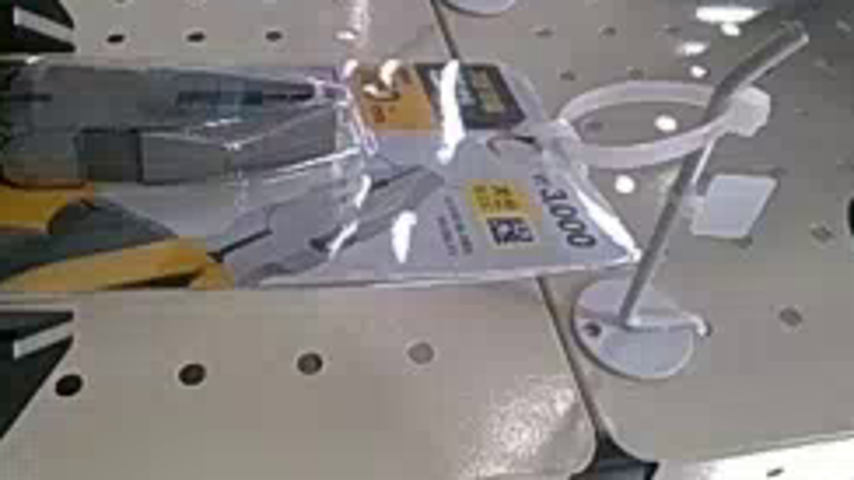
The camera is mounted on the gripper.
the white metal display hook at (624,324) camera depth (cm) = 20.7
